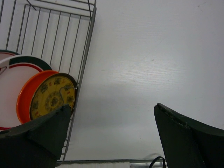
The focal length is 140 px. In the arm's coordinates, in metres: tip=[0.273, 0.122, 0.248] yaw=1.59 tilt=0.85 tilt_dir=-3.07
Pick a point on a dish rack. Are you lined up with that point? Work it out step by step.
Dish rack: pixel (86, 49)
Where the gripper would land if lowered vertically: (118, 93)
Error right in the picture: about -0.089 m
Error up in the picture: about 0.129 m
Picture right, in the arm's axes = (cos(yaw), sin(yaw)) = (cos(1.59), sin(1.59)) = (-0.019, 1.000)
Picture up, in the arm's axes = (-sin(yaw), cos(yaw)) = (-1.000, -0.019)
Move = error right * picture right + error up * picture up = -0.089 * (-0.019, 1.000) + 0.129 * (-1.000, -0.019) = (-0.127, -0.091) m
Target = tip + move = (0.273, 0.122) + (-0.127, -0.091) = (0.146, 0.031) m
Distance to move = sqrt((-0.127)^2 + (-0.091)^2) = 0.156 m
Lined up (within 0.02 m)? 0.156 >= 0.02, so no
